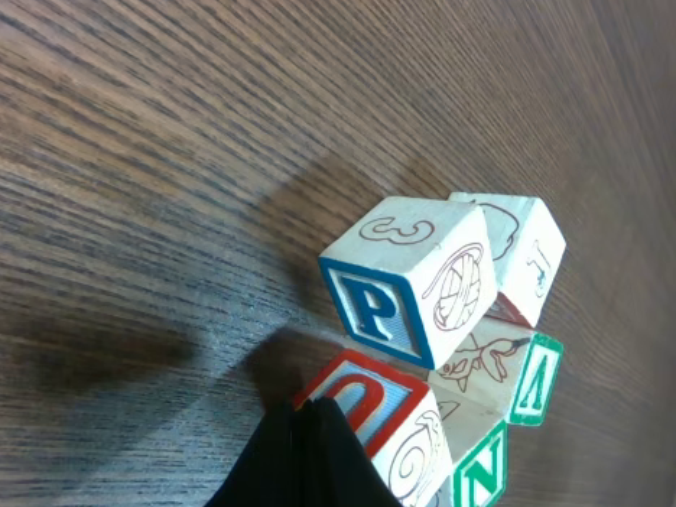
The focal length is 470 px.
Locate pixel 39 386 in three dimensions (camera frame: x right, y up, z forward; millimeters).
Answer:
(-52, -23, 78)

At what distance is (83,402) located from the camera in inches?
3.29

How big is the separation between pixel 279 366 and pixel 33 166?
7.0cm

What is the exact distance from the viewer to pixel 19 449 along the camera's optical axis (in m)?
0.077

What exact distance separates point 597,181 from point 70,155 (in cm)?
24.8

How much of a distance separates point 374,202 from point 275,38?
5.1 centimetres

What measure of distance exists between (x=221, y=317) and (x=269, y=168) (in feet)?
0.114

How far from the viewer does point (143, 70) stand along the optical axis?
8.2 cm

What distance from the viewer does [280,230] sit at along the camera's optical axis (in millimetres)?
110

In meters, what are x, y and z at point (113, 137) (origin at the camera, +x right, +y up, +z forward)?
(-0.040, 0.021, 0.081)

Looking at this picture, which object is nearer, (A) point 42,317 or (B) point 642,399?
(A) point 42,317

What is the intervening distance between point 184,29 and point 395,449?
0.313 feet

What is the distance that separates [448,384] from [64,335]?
120 mm

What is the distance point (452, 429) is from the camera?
0.454ft

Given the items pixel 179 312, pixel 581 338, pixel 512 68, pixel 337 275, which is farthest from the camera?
pixel 581 338

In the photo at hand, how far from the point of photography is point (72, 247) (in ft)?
0.258

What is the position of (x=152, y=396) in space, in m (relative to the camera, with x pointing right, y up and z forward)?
(-0.038, -0.029, 0.093)

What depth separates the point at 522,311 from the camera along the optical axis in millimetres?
139

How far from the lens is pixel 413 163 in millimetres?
141

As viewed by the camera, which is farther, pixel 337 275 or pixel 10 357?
pixel 337 275

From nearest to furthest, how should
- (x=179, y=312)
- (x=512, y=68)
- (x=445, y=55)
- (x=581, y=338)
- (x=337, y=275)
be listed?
(x=179, y=312) < (x=337, y=275) < (x=445, y=55) < (x=512, y=68) < (x=581, y=338)

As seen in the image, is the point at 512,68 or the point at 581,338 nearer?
the point at 512,68

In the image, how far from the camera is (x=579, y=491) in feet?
1.049
